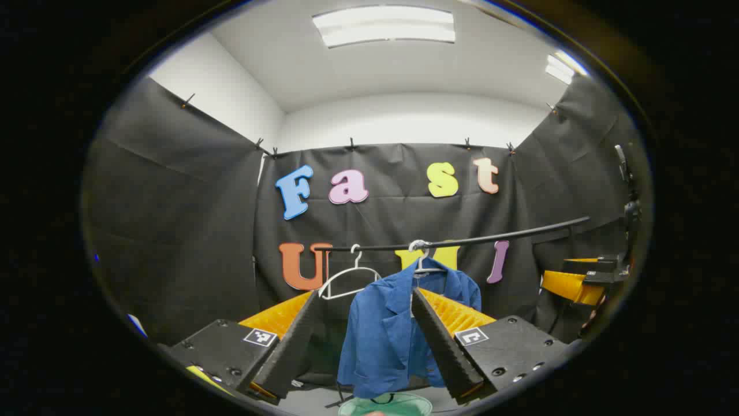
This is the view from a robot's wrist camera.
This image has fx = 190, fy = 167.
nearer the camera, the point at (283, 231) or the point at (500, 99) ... the point at (283, 231)
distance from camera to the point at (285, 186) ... 100.5 centimeters
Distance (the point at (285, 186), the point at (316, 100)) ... 175.3 centimeters
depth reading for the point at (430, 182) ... 95.1 centimeters
